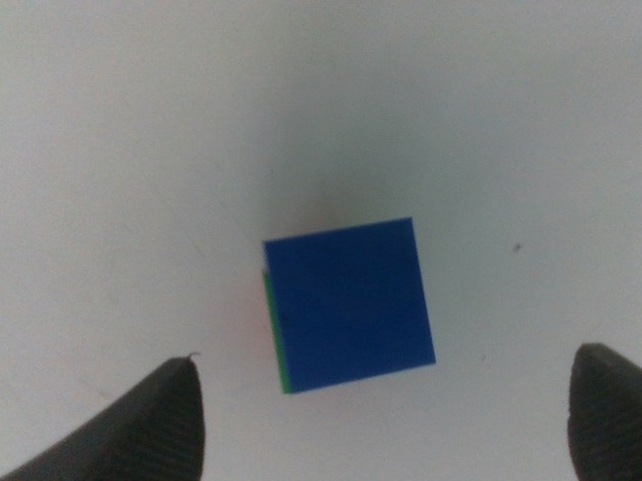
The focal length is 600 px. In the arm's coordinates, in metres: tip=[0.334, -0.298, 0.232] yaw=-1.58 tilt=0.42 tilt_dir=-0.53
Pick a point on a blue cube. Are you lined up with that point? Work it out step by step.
Blue cube: at (349, 303)
Spot straight below the gripper: (336, 346)
Error right in the picture ≈ 0.004 m
Error up in the picture ≈ 0.012 m
Picture right, in the arm's axes = (cos(yaw), sin(yaw)) = (cos(-1.58), sin(-1.58)) = (-0.009, -1.000)
Picture up, in the arm's axes = (-sin(yaw), cos(yaw)) = (1.000, -0.009)
Move = error right × picture right + error up × picture up = 0.004 × (-0.009, -1.000) + 0.012 × (1.000, -0.009) = (0.012, -0.004) m
Target = tip + move = (0.334, -0.298) + (0.012, -0.004) = (0.346, -0.302) m
Distance to move = √(0.012² + (-0.004)²) = 0.013 m
Lined up (within 0.02 m)? 0.013 < 0.02, so yes
